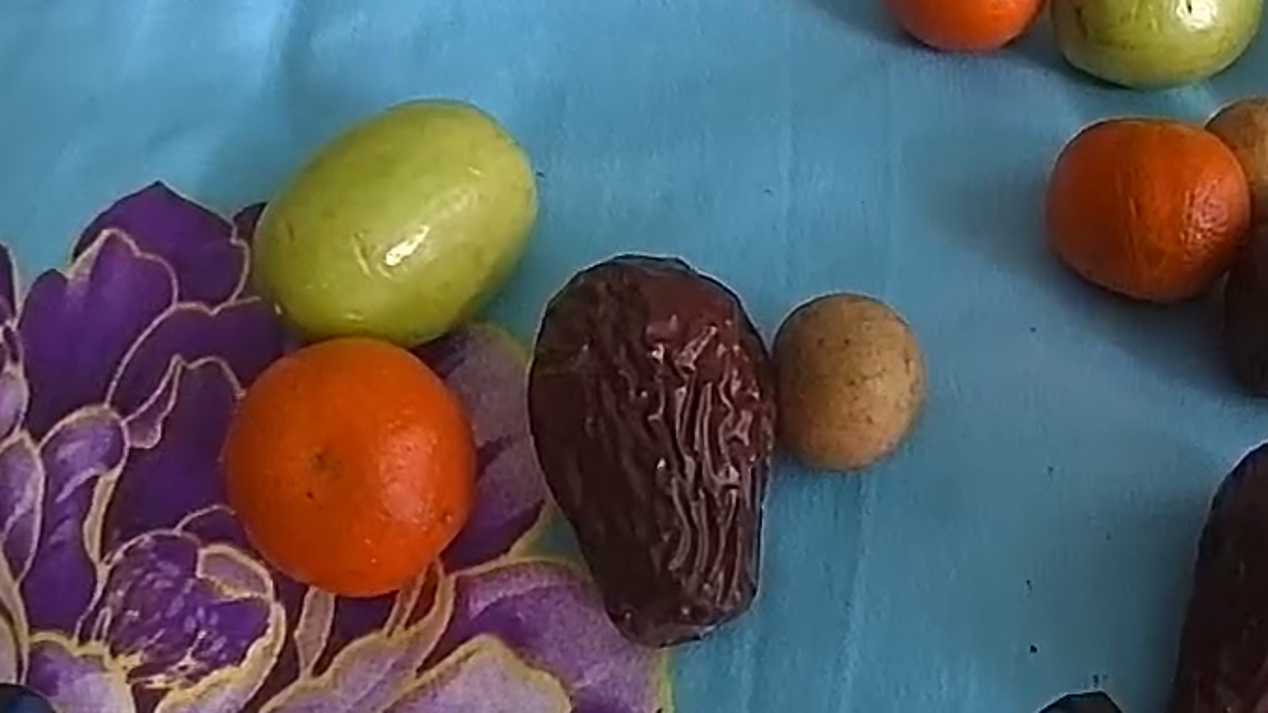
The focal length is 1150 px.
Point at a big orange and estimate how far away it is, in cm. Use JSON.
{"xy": [352, 445], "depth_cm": 16.0}
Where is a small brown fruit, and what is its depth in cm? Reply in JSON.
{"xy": [850, 385], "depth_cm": 15.9}
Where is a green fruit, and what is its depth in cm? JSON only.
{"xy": [404, 217], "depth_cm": 17.7}
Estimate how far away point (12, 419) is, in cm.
19.8
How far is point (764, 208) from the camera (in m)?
0.199
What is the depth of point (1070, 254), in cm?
17.5
